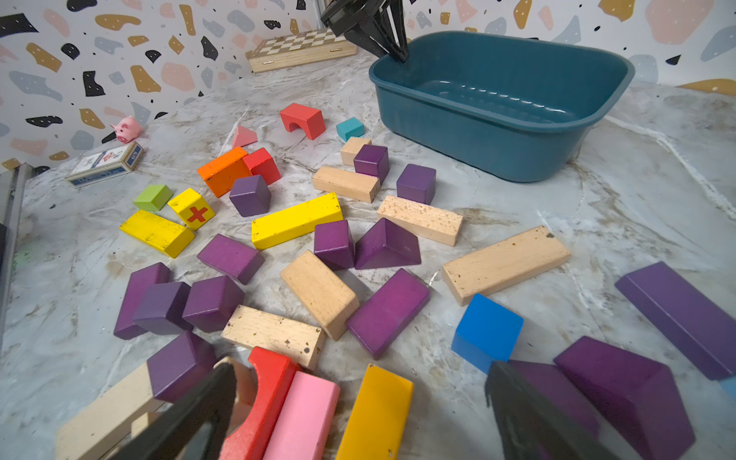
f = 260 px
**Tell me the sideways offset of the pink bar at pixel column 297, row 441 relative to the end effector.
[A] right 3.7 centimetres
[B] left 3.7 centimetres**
[B] left 3.7 centimetres

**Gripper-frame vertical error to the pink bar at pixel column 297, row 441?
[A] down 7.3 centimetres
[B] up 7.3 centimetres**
[A] down 7.3 centimetres

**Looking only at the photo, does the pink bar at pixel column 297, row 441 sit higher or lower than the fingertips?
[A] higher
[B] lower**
[B] lower

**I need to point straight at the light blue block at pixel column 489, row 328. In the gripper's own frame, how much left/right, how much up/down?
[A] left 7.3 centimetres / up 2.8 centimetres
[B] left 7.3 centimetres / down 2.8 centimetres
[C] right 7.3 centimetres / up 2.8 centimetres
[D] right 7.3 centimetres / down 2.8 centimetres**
[D] right 7.3 centimetres / down 2.8 centimetres

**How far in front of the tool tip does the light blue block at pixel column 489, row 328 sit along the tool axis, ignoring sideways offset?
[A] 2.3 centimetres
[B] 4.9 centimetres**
[B] 4.9 centimetres

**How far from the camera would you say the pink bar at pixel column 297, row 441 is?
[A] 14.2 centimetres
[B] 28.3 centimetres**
[A] 14.2 centimetres

